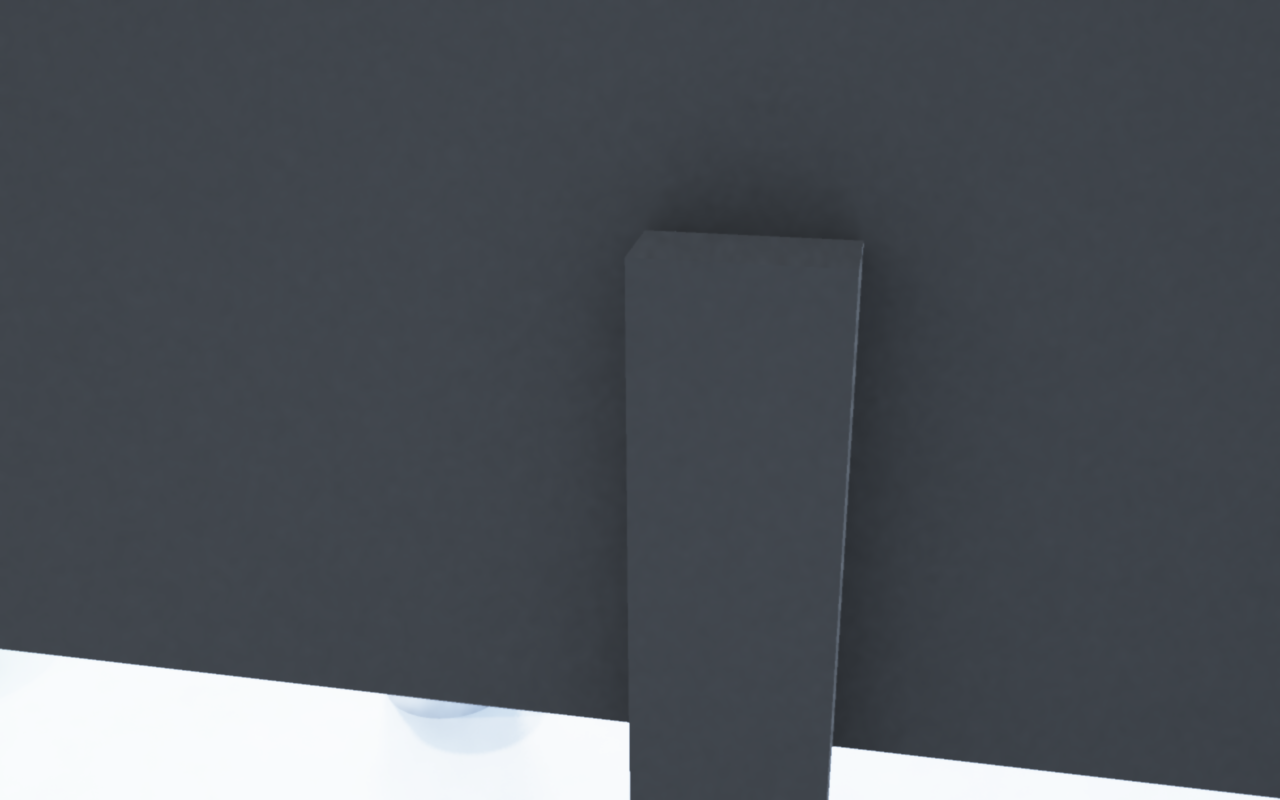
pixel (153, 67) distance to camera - 13.7 inches
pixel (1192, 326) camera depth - 12.6 inches
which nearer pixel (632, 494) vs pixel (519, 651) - pixel (632, 494)
